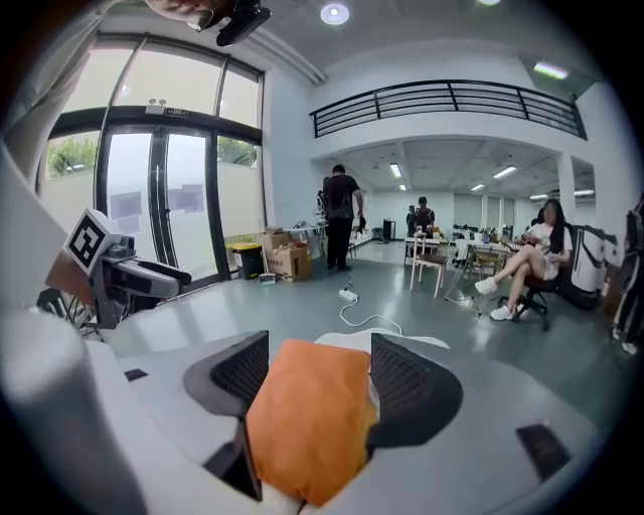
Query: Quick one: how much further out is the spot at pixel (320, 129) than the spot at pixel (201, 159) in m?
Result: The spot at pixel (320, 129) is more remote from the camera than the spot at pixel (201, 159) by 1.26 metres.
Query: Tell me how far into the scene the spot at pixel (458, 255) sits, measured from the camera. [m]
Result: From the viewpoint of this photo, the spot at pixel (458, 255) is 2.99 metres away.
Query: What's the depth of the spot at pixel (275, 192) in this frame in m?
Result: The image puts the spot at pixel (275, 192) at a depth of 2.59 metres.
Query: need distance the spot at pixel (458, 255) to the spot at pixel (312, 219)
[m]
Result: The estimated distance from the spot at pixel (312, 219) to the spot at pixel (458, 255) is 3.76 metres.
Query: Can you tell how far the spot at pixel (195, 192) is from the camera in m?
Result: Looking through the camera, the spot at pixel (195, 192) is about 1.74 metres away.
Query: Does the spot at pixel (312, 219) fall at a range of less than 7.6 metres from the camera? Return a boolean.
Result: True
Query: How far does the camera sit from the spot at pixel (326, 135) in m?
Result: The estimated depth of the spot at pixel (326, 135) from the camera is 2.82 metres.
